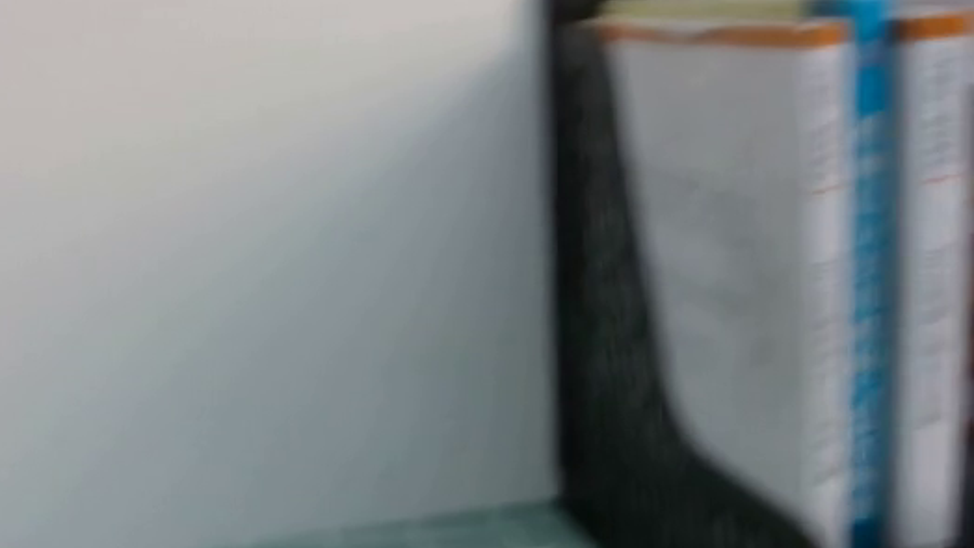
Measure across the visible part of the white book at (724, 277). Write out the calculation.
Actual size ≈ 16.7 cm
Opposite edges: (722, 21), (727, 473)
Apparent size = √((727 − 722)² + (473 − 21)²) = 452 px
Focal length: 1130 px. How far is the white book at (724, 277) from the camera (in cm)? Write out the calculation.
Distance from the camera = focal length × actual size ÷ apparent size = 1130 × 16.7 ÷ 452 = 41.8 cm
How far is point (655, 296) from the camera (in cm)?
47.7
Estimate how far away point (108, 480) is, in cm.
59.3
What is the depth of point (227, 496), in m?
0.614
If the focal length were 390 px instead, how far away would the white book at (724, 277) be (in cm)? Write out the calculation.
Distance from the camera = focal length × actual size ÷ apparent size = 390 × 16.7 ÷ 452 = 14.4 cm
